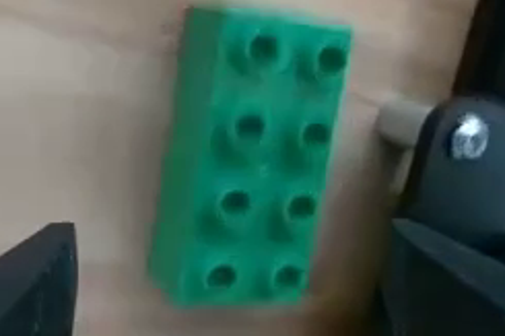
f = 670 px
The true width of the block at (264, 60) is 3.5 cm.
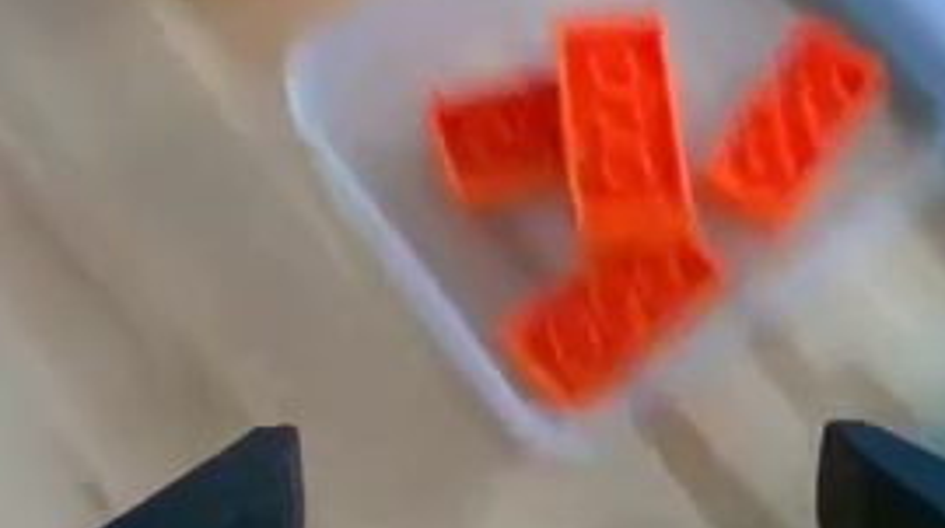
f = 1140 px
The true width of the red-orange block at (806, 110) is 3.3 cm.
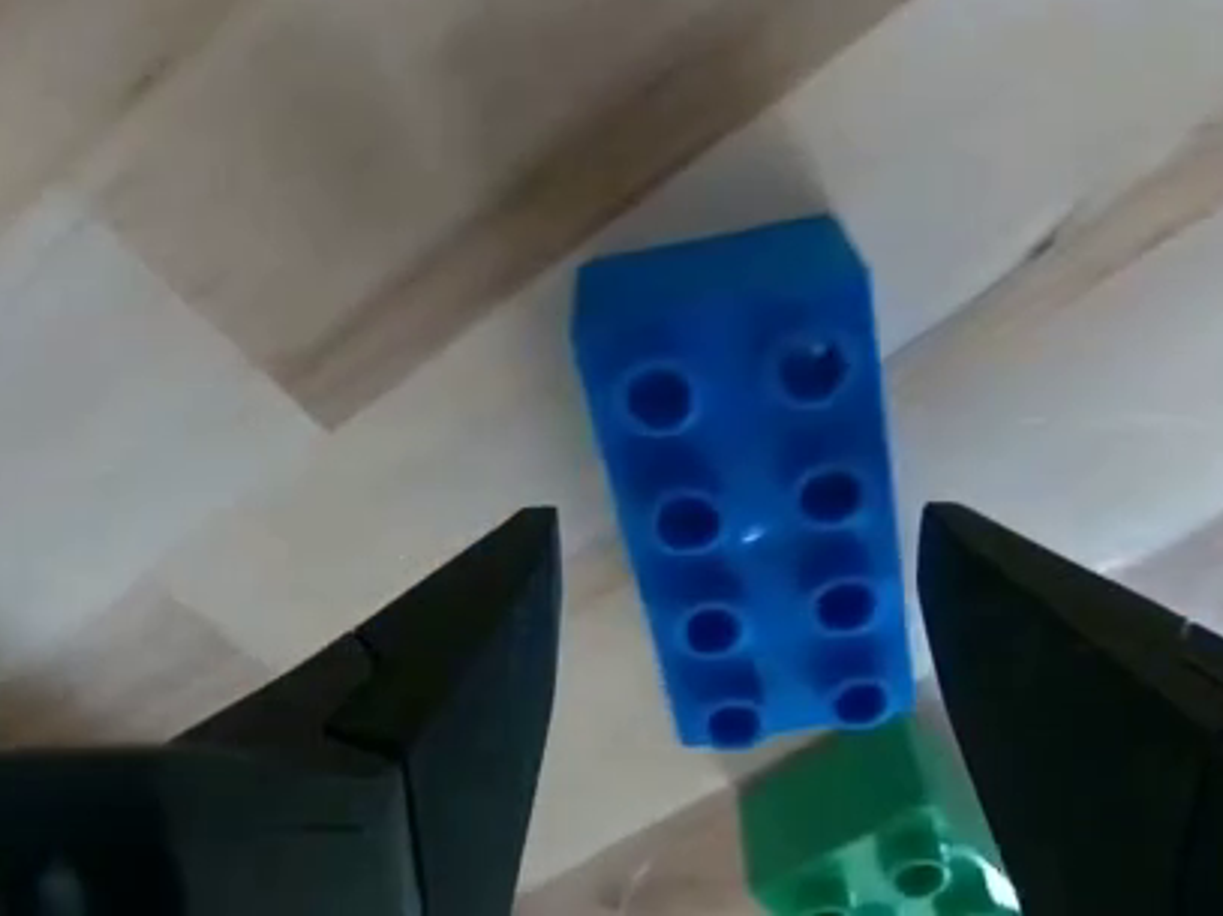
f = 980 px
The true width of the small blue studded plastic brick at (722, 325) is 3.0 cm.
